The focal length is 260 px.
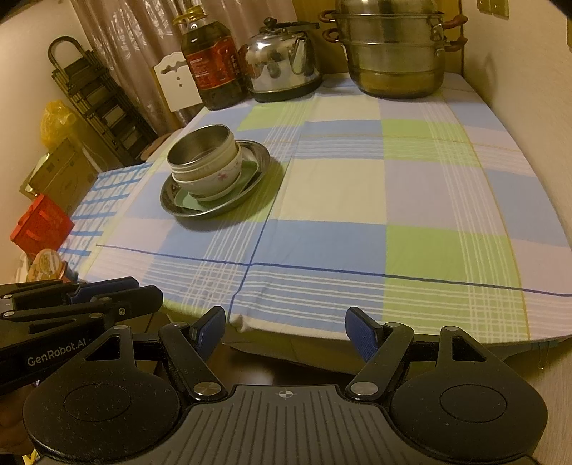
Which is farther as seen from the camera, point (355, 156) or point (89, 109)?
point (89, 109)

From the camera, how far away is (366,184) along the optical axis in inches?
15.15

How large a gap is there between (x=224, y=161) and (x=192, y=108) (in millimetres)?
1880

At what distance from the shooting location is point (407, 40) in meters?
0.40

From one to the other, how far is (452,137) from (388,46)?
24.7 cm

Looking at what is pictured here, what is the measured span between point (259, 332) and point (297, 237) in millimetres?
135

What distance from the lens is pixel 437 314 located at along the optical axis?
0.792 feet

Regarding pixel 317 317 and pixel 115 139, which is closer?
pixel 317 317

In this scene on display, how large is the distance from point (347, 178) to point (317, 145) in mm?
122

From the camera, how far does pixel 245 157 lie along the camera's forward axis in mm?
492

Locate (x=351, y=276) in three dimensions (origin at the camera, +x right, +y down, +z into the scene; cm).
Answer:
(7.7, 3.4, 29.9)

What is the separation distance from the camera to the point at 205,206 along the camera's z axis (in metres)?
0.45

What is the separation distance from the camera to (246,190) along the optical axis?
1.317 feet

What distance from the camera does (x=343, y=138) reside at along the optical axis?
48.0 centimetres

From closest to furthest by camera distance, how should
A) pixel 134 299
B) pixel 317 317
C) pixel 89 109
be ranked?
1. pixel 134 299
2. pixel 317 317
3. pixel 89 109

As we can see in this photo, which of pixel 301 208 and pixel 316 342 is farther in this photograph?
pixel 301 208

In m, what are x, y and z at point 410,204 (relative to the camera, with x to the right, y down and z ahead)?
(0.176, -0.060, 0.340)

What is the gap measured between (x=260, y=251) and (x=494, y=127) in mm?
552

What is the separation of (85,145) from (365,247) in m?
2.25

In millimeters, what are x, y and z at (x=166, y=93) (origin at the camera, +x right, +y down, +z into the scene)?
(-808, -1047, 1484)

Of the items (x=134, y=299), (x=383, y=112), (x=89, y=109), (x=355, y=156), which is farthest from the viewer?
(x=89, y=109)

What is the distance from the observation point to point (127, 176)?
1.32 m

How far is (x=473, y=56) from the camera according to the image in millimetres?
464
